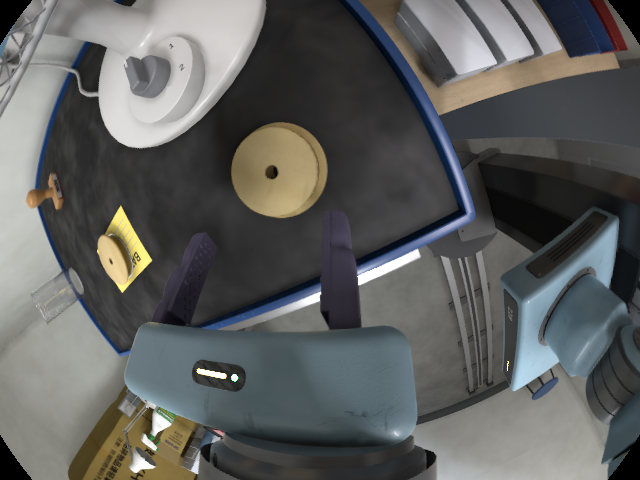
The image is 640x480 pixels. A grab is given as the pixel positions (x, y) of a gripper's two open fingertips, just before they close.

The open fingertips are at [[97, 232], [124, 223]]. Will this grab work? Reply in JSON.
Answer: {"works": false, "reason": "slips"}

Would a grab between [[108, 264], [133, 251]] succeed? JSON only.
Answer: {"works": true}

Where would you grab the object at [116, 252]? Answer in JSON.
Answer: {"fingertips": [[105, 225], [134, 286]]}

